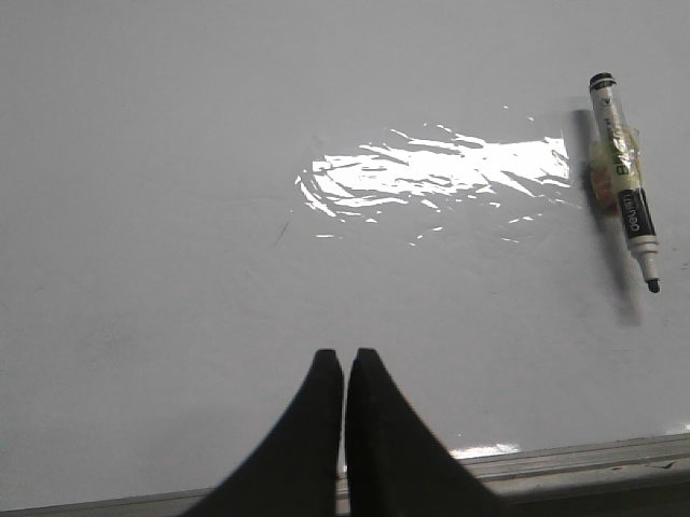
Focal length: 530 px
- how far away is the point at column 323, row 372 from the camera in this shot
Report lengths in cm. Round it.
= 10
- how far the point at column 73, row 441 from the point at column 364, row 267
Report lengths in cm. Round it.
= 16
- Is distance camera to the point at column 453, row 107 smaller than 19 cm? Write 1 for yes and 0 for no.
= 0
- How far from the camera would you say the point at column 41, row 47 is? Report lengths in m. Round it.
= 0.33
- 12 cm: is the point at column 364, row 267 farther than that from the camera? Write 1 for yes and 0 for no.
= 1
